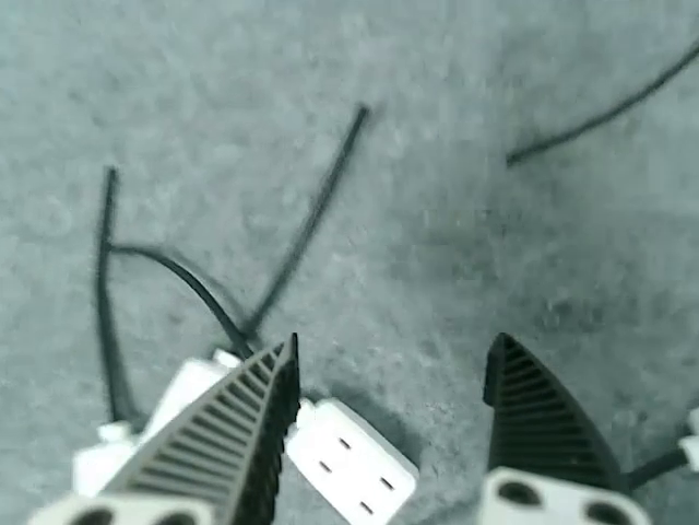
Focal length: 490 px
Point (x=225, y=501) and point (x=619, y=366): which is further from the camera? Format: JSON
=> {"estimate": "point (x=619, y=366)"}
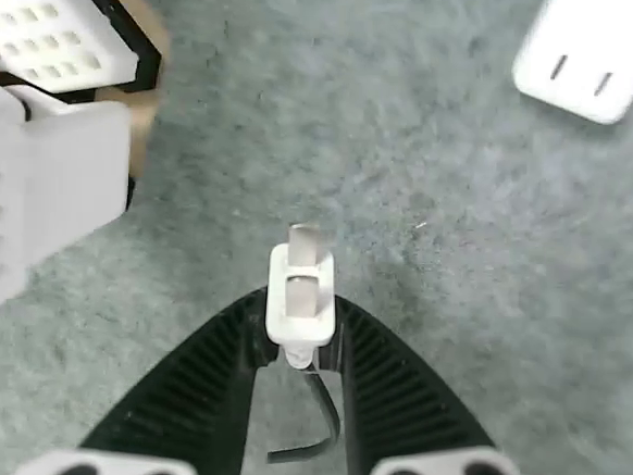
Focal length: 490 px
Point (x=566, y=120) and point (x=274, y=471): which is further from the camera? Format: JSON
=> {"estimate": "point (x=274, y=471)"}
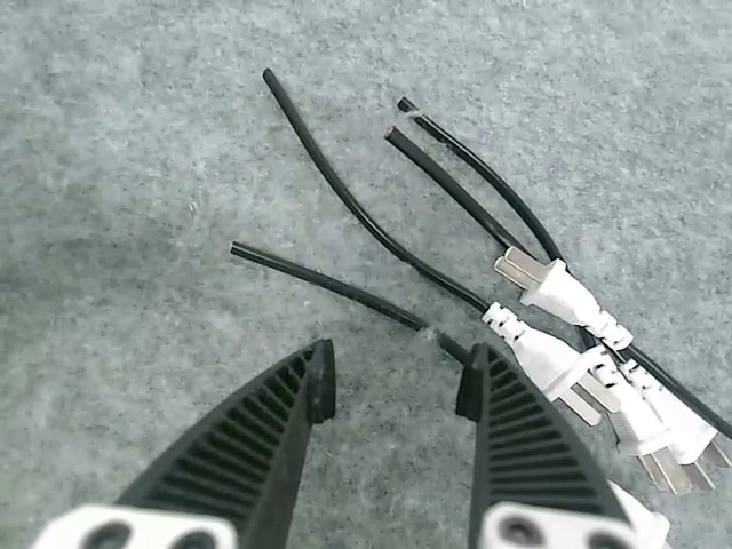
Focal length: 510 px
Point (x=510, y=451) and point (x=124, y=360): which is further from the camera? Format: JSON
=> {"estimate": "point (x=124, y=360)"}
